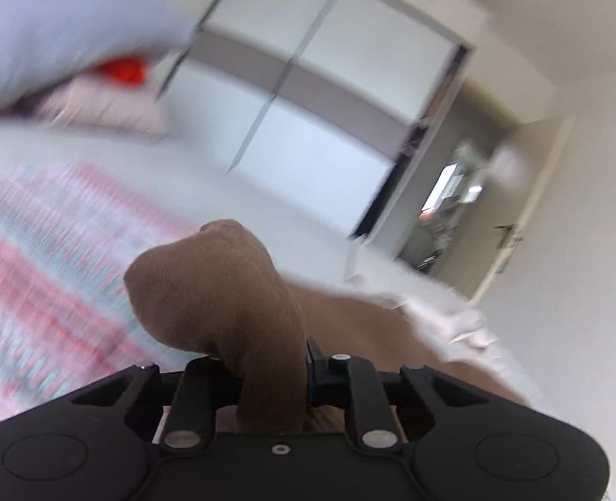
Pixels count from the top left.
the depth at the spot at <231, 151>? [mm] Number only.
2036
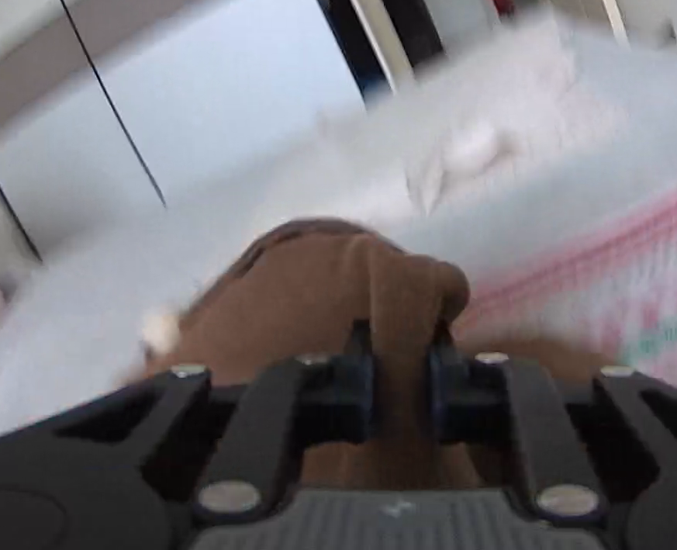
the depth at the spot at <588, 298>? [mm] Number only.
380
